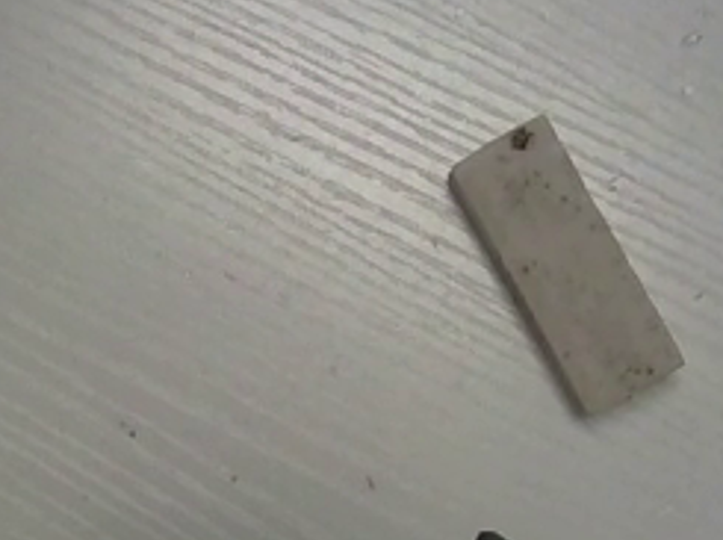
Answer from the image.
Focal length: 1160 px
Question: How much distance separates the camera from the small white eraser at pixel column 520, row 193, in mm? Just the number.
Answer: 216

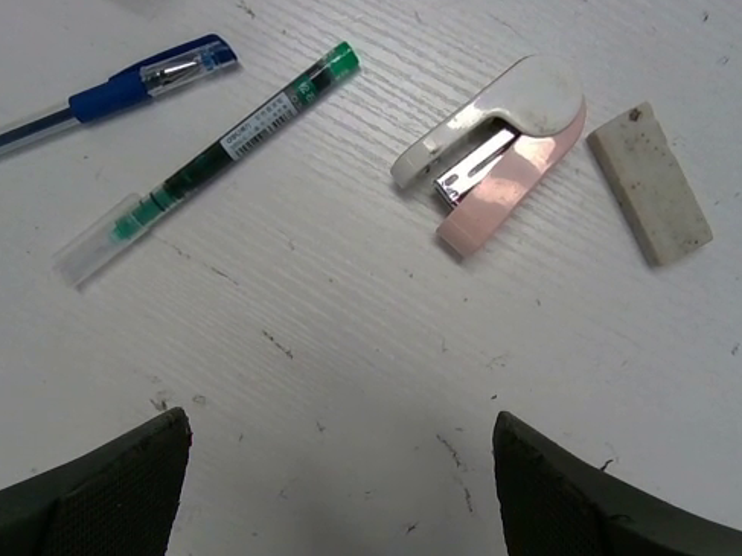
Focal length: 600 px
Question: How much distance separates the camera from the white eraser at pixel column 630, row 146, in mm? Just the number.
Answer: 205

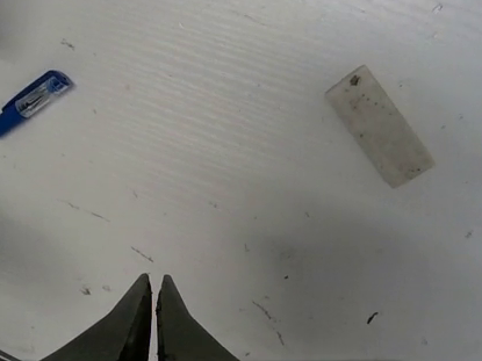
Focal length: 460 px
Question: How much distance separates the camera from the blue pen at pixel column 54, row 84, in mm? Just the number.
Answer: 244

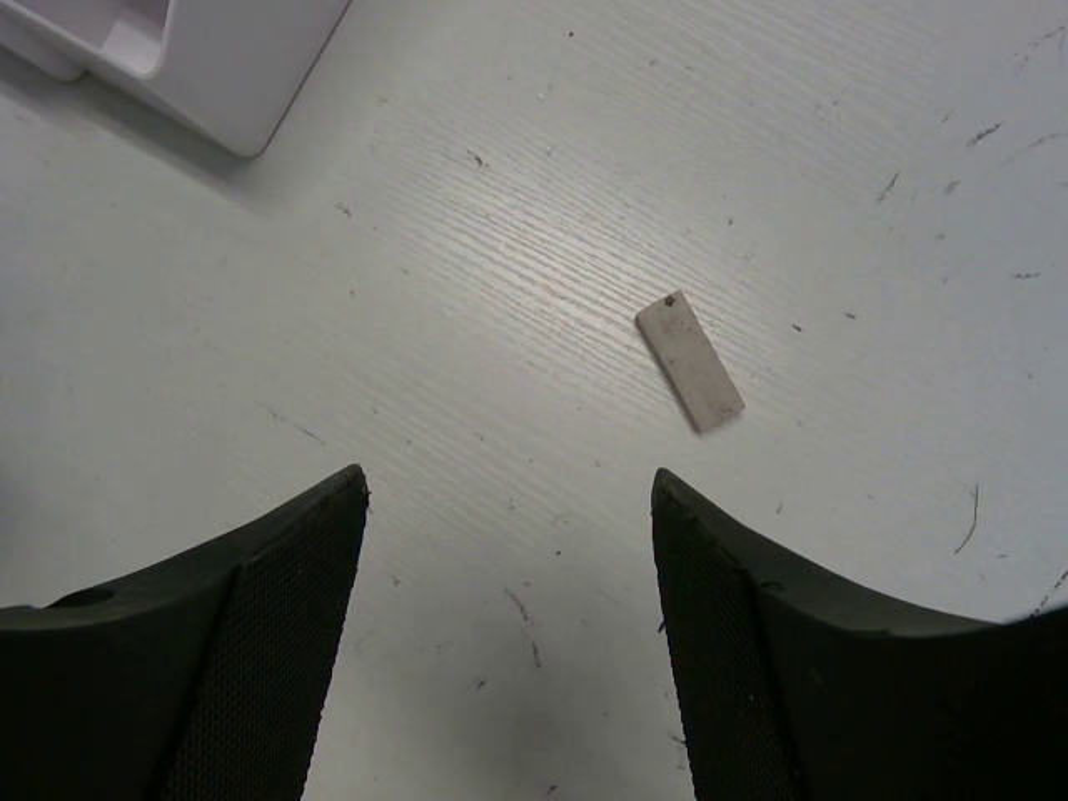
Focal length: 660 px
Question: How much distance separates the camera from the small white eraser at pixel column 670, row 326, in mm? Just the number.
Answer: 260

